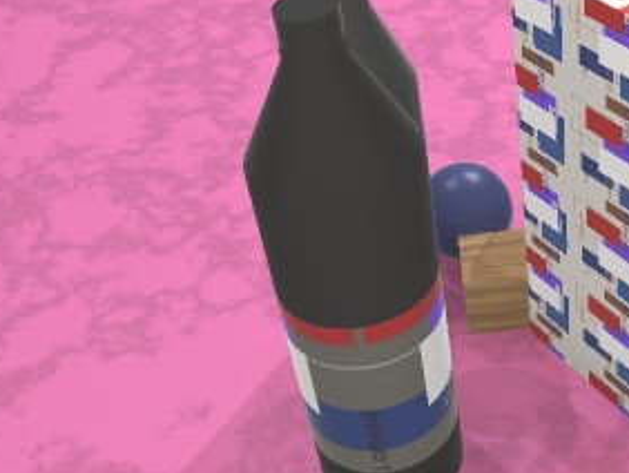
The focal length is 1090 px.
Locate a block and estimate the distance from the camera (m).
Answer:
(496, 282), 0.709 m

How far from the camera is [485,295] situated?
717 mm

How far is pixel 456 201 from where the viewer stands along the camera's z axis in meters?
0.753

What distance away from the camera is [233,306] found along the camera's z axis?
803 mm

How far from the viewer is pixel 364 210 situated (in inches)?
19.58

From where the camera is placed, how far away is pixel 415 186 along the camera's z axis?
1.680 ft

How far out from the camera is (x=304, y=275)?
0.527m

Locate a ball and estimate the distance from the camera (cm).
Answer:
(469, 204), 75.2 cm

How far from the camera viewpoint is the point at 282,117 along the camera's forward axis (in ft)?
1.619
